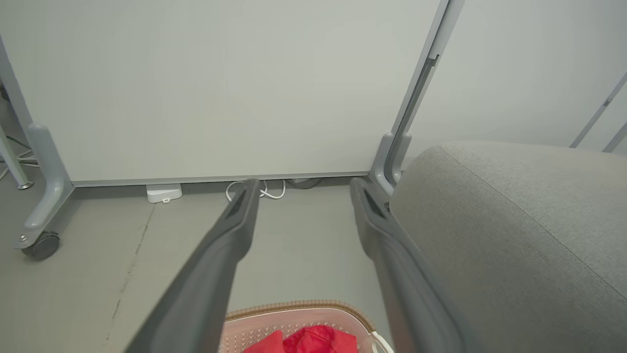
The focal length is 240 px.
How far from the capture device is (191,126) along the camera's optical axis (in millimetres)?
624

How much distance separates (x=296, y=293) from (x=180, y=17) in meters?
0.656

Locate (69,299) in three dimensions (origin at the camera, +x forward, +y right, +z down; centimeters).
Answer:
(45.3, -49.7, 26.5)

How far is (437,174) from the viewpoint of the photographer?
0.530 m

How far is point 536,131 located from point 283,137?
1.185 meters

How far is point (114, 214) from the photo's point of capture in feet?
2.118

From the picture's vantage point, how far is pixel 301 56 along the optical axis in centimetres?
60.5

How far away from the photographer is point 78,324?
42.2 centimetres

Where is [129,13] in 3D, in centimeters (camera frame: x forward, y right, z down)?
(45.9, -37.1, -31.3)

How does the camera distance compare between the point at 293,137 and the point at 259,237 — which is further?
the point at 293,137

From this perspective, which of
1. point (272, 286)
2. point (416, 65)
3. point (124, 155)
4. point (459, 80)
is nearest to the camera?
point (272, 286)

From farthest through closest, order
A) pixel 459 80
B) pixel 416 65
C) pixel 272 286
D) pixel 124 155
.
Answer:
pixel 459 80, pixel 416 65, pixel 124 155, pixel 272 286

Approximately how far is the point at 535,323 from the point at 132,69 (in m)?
0.868

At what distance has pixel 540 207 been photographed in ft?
1.235

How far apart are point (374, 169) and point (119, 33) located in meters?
0.818

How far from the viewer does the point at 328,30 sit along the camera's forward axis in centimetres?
58.7

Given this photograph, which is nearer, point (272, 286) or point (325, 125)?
point (272, 286)

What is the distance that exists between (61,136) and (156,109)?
234 mm

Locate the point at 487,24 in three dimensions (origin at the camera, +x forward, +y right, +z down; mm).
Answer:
(691, 515, -432)

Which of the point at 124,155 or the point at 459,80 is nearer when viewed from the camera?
the point at 124,155

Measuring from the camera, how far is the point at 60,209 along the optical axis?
0.622 m

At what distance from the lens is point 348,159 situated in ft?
2.791

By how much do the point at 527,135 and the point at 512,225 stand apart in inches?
38.72
